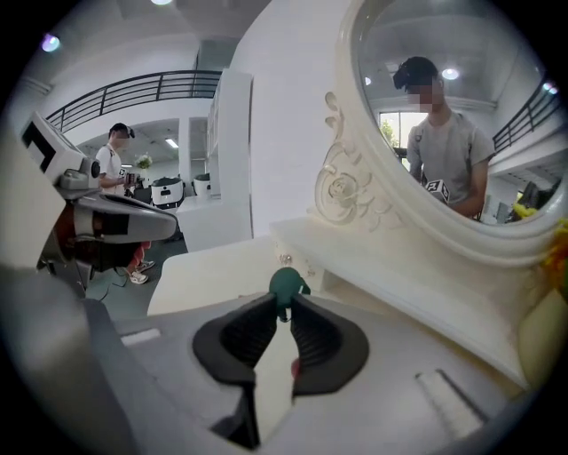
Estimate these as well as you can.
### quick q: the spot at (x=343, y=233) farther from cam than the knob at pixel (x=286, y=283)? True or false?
True.

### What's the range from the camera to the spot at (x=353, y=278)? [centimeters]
16 centimeters.

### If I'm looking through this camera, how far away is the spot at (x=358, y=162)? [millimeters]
230 millimeters.

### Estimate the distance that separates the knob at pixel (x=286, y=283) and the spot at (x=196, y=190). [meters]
2.40 meters.

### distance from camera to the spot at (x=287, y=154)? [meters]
0.55 meters.

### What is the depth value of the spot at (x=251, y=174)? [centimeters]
103 centimeters.

